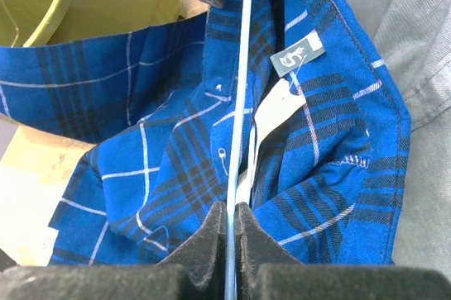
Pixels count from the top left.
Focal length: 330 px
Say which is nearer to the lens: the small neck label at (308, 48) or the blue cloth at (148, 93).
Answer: The small neck label, it seems.
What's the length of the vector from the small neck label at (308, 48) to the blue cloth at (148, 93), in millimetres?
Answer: That's roughly 232 mm.
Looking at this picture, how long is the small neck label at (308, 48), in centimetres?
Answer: Best guess, 3.3 cm.
